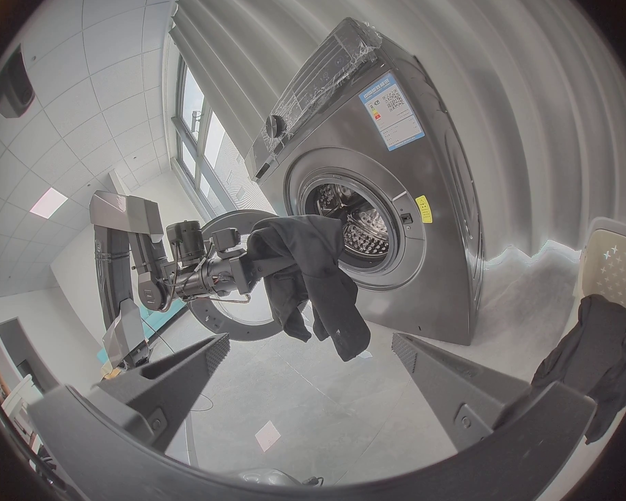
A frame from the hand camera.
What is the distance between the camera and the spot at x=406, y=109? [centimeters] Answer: 20.1
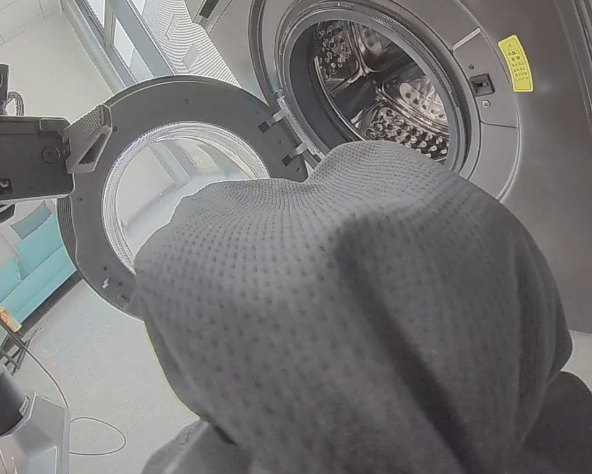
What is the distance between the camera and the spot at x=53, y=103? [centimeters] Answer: 305.4
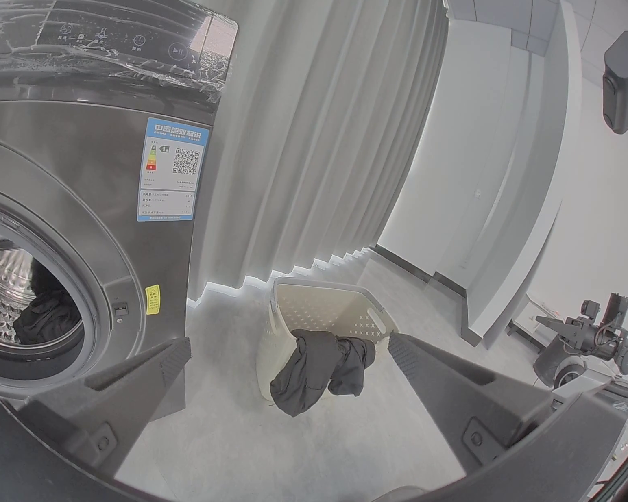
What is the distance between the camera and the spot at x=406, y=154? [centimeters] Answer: 179.1
